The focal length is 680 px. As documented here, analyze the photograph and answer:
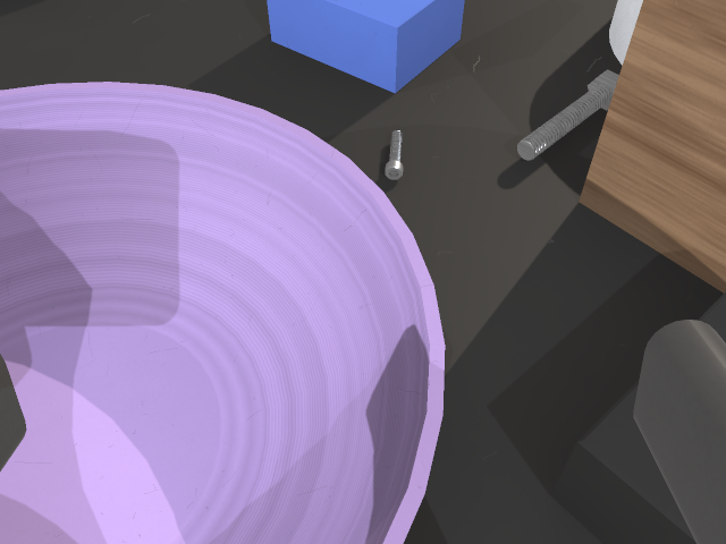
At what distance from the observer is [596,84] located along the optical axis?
0.26m

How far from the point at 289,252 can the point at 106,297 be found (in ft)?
0.19

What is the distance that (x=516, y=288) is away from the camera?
20.5cm

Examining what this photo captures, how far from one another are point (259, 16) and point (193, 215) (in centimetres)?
15.0

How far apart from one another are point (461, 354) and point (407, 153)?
88 millimetres

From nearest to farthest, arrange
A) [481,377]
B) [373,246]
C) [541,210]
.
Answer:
[373,246] → [481,377] → [541,210]

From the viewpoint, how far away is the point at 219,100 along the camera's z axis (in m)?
0.19

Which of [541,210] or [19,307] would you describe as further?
[541,210]

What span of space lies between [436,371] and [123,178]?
0.12 metres

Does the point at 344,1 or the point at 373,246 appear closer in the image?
the point at 373,246

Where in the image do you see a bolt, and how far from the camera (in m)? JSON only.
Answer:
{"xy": [395, 158], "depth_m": 0.238}

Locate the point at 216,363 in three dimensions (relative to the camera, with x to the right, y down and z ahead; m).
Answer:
(-0.039, 0.024, 0.183)

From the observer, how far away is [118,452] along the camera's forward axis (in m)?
0.17

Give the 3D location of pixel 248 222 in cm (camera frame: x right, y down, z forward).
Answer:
(-3.2, -1.4, 19.2)

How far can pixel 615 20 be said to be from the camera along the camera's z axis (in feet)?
0.95

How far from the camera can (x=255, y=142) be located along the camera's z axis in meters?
0.19

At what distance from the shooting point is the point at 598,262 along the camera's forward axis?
0.21m

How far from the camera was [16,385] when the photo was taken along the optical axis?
0.18 meters

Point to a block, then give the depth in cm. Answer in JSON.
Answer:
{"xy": [369, 34], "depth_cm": 26.0}

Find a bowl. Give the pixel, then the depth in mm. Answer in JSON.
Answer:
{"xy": [175, 317], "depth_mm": 193}
